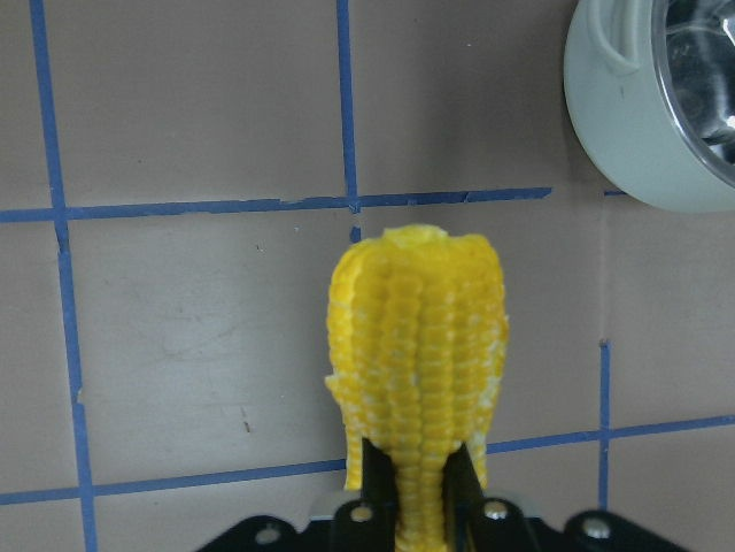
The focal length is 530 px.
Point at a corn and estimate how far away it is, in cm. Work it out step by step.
Position in the image: (417, 322)
Edge pixels: (327, 386), (498, 389)
Span in pixels = sqrt((498 - 327)^2 + (389 - 386)^2) = 171 px
True span ≈ 4.8 cm
Depth = focal length * true span / span in pixels = 530 * 4.8 / 171 = 14.9 cm
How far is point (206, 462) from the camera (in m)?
0.471
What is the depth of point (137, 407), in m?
0.457
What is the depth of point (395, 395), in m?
0.140
